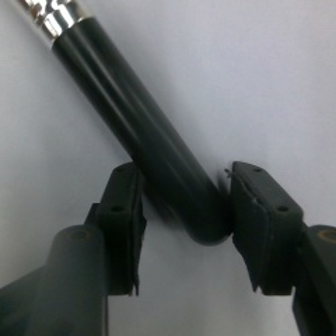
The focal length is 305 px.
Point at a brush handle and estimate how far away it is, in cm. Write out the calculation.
Position in the image: (143, 126)
Edge pixels: (109, 127), (151, 97)
Apparent size = √((151 − 109)² + (127 − 97)²) = 52 px
Physical size ≈ 1.4 cm
Distance = focal length × physical size / apparent size = 305 × 1.4 / 52 = 8.2 cm
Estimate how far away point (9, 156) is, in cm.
10.8
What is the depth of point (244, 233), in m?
0.08
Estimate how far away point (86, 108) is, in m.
0.10
